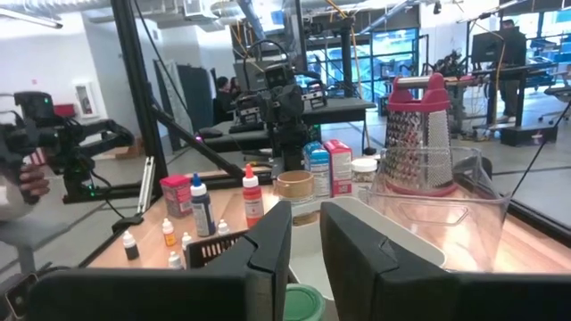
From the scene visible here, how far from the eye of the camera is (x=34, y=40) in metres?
3.892

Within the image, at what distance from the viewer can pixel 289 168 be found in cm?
76.3

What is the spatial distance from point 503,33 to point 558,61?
101.0 centimetres

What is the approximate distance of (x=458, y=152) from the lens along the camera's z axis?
615 millimetres

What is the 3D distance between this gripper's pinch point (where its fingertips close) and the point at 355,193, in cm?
42.4

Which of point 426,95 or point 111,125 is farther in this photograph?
point 111,125

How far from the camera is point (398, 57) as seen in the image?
4276mm

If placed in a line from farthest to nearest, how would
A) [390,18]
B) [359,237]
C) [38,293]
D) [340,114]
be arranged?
1. [390,18]
2. [340,114]
3. [359,237]
4. [38,293]

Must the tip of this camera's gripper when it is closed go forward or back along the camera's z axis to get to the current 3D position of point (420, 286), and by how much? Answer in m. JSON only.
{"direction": "back", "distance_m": 0.064}

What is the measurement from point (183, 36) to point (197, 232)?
4642 millimetres

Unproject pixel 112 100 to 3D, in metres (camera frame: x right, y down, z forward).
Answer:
(-2.645, -0.968, 4.449)

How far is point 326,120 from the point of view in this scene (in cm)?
112.7

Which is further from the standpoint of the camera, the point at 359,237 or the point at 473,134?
the point at 473,134

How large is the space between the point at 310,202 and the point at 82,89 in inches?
194.24

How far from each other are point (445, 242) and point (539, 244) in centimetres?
15.9

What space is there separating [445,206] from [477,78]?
14.392 ft

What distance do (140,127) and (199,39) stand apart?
14.240 feet

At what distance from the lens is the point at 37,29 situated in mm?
3887

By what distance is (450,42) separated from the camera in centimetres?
445.7

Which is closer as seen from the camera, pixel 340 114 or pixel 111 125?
pixel 111 125

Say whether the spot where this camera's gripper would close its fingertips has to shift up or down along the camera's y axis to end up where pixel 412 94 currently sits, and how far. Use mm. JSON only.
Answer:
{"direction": "up", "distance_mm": 165}

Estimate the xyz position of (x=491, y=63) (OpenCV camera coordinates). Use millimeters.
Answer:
(2656, -1268, 3664)

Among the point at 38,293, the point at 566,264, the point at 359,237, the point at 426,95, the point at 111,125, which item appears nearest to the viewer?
the point at 38,293

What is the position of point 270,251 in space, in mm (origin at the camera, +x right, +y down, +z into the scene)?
(-3, 21, 68)

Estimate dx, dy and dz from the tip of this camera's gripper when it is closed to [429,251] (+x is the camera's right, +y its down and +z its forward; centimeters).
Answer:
(13.9, 7.3, 18.6)

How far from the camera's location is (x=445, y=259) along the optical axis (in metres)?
0.272

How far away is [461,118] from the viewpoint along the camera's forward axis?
4.173 metres
